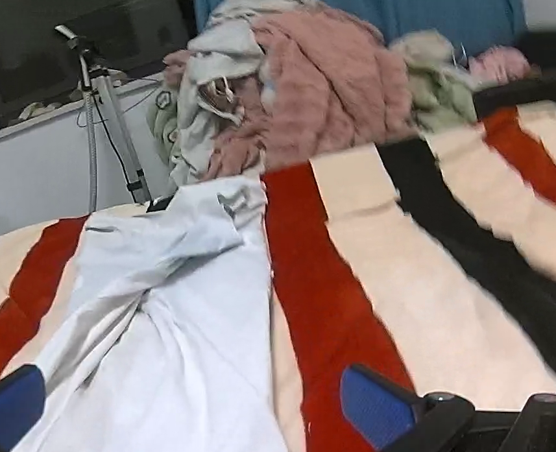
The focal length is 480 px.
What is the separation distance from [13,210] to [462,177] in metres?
1.828

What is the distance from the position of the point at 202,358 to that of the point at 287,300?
11.8 cm

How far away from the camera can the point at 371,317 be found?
43.1 centimetres

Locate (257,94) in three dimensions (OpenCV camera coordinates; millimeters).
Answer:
(-51, -385, 1372)

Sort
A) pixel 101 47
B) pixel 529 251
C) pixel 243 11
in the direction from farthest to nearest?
pixel 101 47, pixel 243 11, pixel 529 251

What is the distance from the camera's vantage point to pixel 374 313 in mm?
439

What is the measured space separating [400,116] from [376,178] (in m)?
0.694

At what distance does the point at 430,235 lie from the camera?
562mm

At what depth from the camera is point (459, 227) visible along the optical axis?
1.836 feet

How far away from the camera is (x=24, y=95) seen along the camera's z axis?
1808 mm

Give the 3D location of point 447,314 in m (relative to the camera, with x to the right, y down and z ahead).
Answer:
(0.155, 0.076, 0.409)

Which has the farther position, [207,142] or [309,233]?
[207,142]

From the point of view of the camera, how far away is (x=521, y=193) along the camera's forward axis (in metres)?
0.595

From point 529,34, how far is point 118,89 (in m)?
1.713

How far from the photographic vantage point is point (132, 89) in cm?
176.9

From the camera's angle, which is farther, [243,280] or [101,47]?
[101,47]

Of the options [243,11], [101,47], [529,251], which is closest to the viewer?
[529,251]

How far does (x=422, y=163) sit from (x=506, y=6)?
164.0 cm

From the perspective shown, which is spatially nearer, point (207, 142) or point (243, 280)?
point (243, 280)

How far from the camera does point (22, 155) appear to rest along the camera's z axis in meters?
1.798

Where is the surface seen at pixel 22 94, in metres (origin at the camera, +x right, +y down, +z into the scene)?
(-1.073, -0.589, 1.804)

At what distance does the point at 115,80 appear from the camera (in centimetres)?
176.4

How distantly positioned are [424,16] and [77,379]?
1.907 meters
